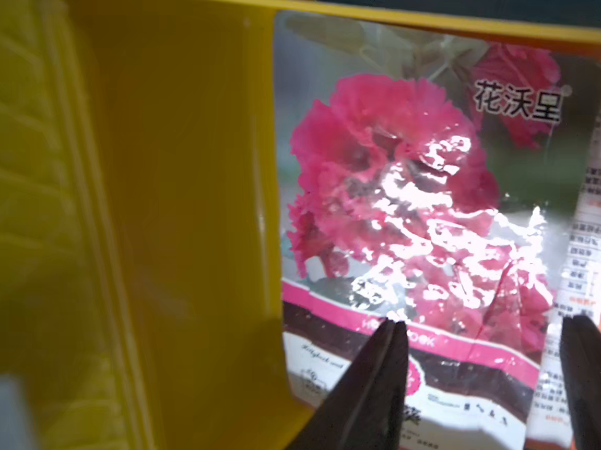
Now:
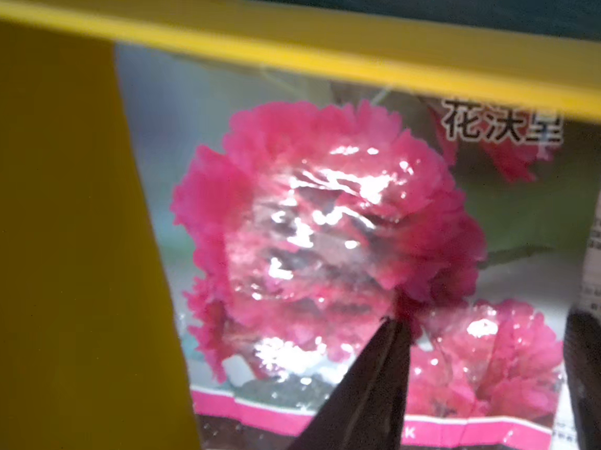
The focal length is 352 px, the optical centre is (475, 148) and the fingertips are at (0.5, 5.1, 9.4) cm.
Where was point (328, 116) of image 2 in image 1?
[398, 86]
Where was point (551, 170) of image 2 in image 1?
[549, 141]
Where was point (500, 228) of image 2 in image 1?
[510, 183]
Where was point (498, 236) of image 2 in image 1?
[508, 189]
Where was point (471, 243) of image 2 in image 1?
[489, 192]
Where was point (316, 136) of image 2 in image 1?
[389, 100]
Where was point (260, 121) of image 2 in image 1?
[355, 86]
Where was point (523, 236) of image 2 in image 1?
[527, 191]
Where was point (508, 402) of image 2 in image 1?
[508, 331]
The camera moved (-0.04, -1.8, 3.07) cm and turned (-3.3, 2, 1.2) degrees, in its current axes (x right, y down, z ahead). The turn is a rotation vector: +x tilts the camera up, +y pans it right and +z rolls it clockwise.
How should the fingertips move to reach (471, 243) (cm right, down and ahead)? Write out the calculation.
Match in image 1: (489, 192)
Lens distortion: small
Without the rotation = (489, 192) rotated by (3.3, -2, -1.2) degrees = (477, 171)
Parallax in y = 171 − 243 = -72 px
Pixels from centre = 171 − 148 = 23 px
Depth = (focal length × move down − pixels from centre × move ahead) ÷ parallax = (352 × (-1.8) − 23 × 3.07) ÷ (-72) = (-633.6 − 70.61) ÷ (-72) = -704.21 ÷ (-72) = 9.8 cm
Right of the camera = (x − centre x) × depth ÷ focal length = (471 − 475) × 9.8 ÷ 352 = -0.1 cm
Down from the camera = (y − centre y) × depth ÷ focal length = (243 − 148) × 9.8 ÷ 352 = 2.6 cm
From the fingertips = (right, down, depth) − fingertips = (-0.1, 2.6, 9.8) − (0.5, 5.1, 9.4) = (-0.6, -2.5, 0.4) cm
Between the fingers? no
